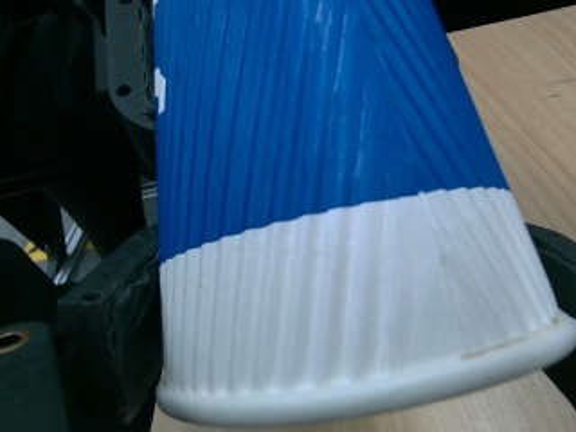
The camera is separated from the point at x=47, y=164 by 0.365 meters.
The point at x=143, y=258 lies at roughly 0.077 meters from the camera.
The point at x=254, y=256 has a depth from the camera of 0.056 meters.
Out of the point at x=137, y=45 and the point at x=560, y=258, the one further from the camera is the point at x=137, y=45.
